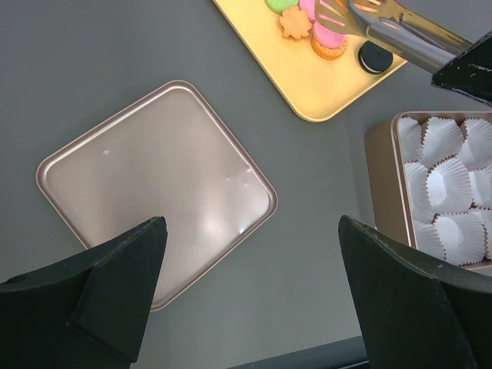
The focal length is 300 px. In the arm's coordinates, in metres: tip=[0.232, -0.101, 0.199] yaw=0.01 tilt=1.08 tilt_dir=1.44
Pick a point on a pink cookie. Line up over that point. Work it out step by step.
Pink cookie: at (327, 38)
Spot straight below the gripper: (212, 234)
Gap right in the picture ≈ 0.132 m
Gap up in the picture ≈ 0.240 m
Picture right, in the arm's axes = (cos(yaw), sin(yaw)) = (cos(0.01), sin(0.01)) = (1.000, 0.010)
Picture up, in the arm's axes = (-sin(yaw), cos(yaw)) = (-0.010, 1.000)
Move = gap right × picture right + gap up × picture up = 0.132 × (1.000, 0.010) + 0.240 × (-0.010, 1.000) = (0.130, 0.241) m
New position = tip + move = (0.232, -0.101) + (0.130, 0.241) = (0.362, 0.140) m
Length of the move = √(0.130² + 0.241²) = 0.274 m
Already lined up (within 0.02 m)? 0.274 ≥ 0.02, so no
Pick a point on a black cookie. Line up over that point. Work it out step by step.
Black cookie: at (374, 59)
Spot straight below the gripper: (212, 234)
Gap right in the picture ≈ 0.203 m
Gap up in the picture ≈ 0.226 m
Picture right, in the arm's axes = (cos(yaw), sin(yaw)) = (cos(0.01), sin(0.01)) = (1.000, 0.010)
Picture up, in the arm's axes = (-sin(yaw), cos(yaw)) = (-0.010, 1.000)
Move = gap right × picture right + gap up × picture up = 0.203 × (1.000, 0.010) + 0.226 × (-0.010, 1.000) = (0.201, 0.228) m
New position = tip + move = (0.232, -0.101) + (0.201, 0.228) = (0.433, 0.127) m
Length of the move = √(0.201² + 0.228²) = 0.304 m
Already lined up (within 0.02 m)? 0.304 ≥ 0.02, so no
